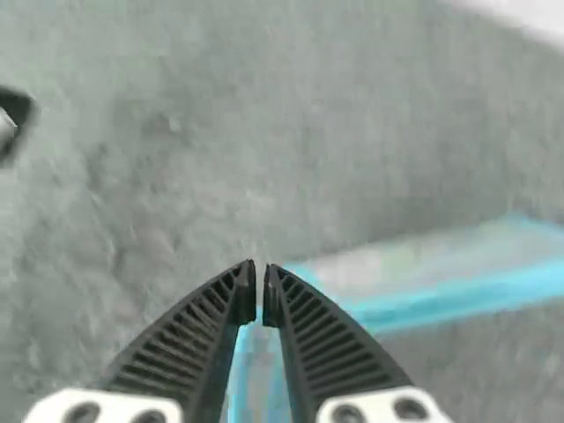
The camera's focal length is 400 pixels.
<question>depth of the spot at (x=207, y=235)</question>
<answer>33.1 cm</answer>
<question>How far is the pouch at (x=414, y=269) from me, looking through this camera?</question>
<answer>35.0 cm</answer>
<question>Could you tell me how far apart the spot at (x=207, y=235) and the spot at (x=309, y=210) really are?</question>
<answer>9.0 cm</answer>
